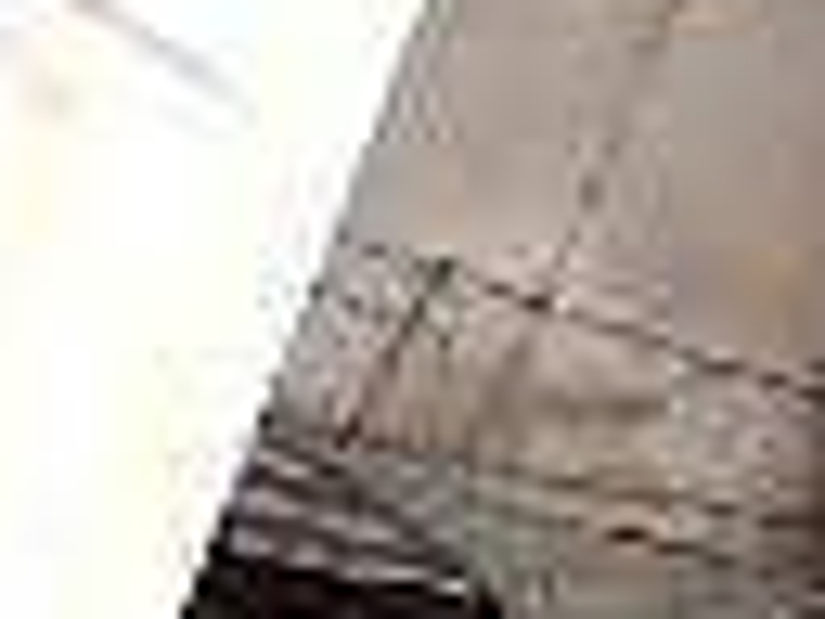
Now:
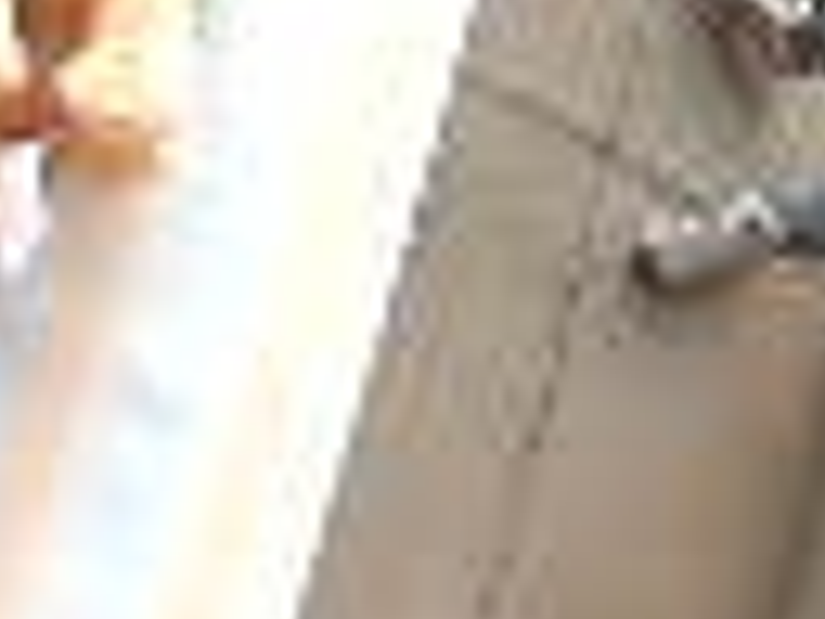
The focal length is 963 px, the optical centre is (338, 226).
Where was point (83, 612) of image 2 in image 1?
out of view
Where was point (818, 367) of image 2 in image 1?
out of view
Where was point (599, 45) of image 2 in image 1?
out of view
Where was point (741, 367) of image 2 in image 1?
out of view
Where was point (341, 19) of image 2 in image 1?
out of view
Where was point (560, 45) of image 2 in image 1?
out of view
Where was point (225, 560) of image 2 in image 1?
out of view
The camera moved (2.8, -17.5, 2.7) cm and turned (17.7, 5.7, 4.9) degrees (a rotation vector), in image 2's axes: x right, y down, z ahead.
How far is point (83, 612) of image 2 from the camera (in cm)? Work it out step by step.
Match in image 1: out of view, so can't triangulate
Depth ≈ 26.1 cm
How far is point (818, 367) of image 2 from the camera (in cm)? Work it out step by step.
Match in image 1: out of view, so can't triangulate
Depth ≈ 158.6 cm
